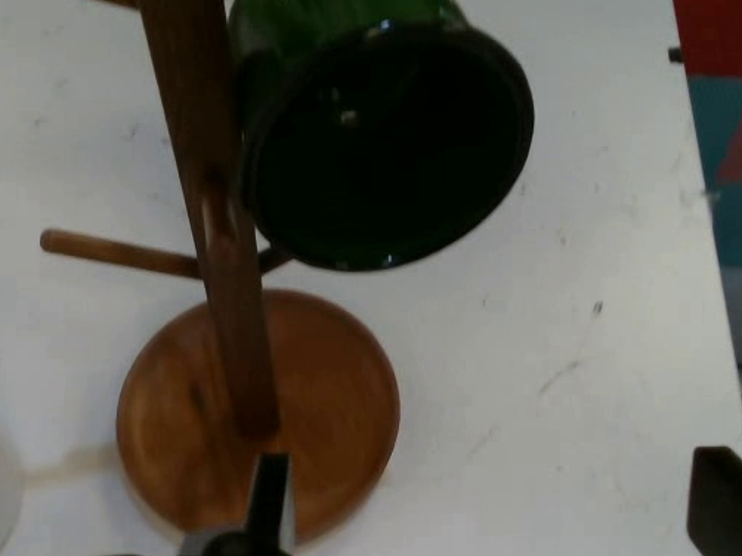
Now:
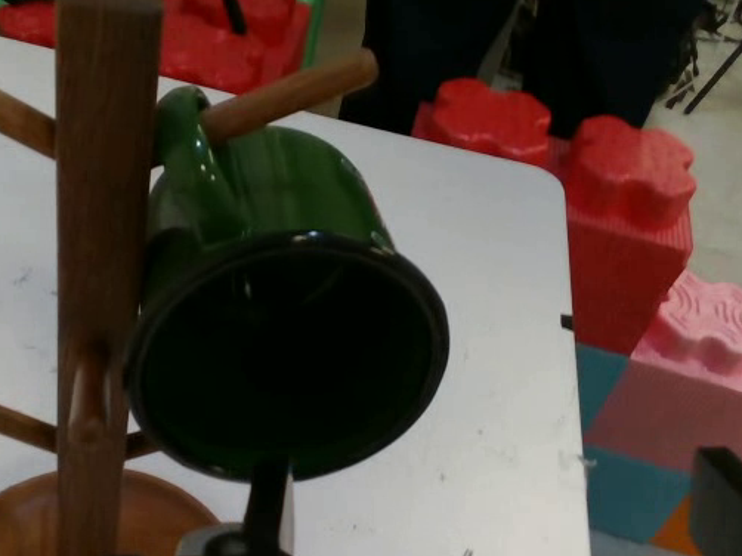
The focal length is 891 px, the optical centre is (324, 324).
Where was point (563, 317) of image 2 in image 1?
[671, 50]
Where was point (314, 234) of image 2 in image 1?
[385, 25]
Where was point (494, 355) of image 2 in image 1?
[601, 109]
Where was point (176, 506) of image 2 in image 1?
[317, 312]
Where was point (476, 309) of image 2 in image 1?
[577, 65]
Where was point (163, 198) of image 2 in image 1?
[240, 24]
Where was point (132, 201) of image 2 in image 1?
[213, 33]
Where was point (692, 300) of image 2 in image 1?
out of view
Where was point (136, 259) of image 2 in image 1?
[229, 89]
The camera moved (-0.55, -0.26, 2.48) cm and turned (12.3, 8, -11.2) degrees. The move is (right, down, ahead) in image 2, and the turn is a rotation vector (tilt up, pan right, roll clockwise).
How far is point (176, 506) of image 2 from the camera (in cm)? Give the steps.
Match in image 1: (317, 312)
Lens distortion: small
With the camera's turn undone = (317, 312) rotated by (-12.3, -8, 11.2) degrees = (174, 492)
Parallax in y = 492 - 506 = -14 px
Pixels from centre = 492 - 324 = 168 px
Depth = (focal length * move down - pixels from centre * move ahead) / parallax = (891 * (-0.26) - 168 * 2.48) / (-14) = (-231.66 - 416.64) / (-14) = -648.3 / (-14) = 46.3 cm
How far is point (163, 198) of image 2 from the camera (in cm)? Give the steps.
Match in image 1: (240, 24)
Lens distortion: small
With the camera's turn undone = (240, 24) rotated by (-12.3, -8, 11.2) degrees = (160, 199)
Parallax in x = 160 - 163 = -3 px, too small to triangulate
Depth by eye ≈ 26.8 cm
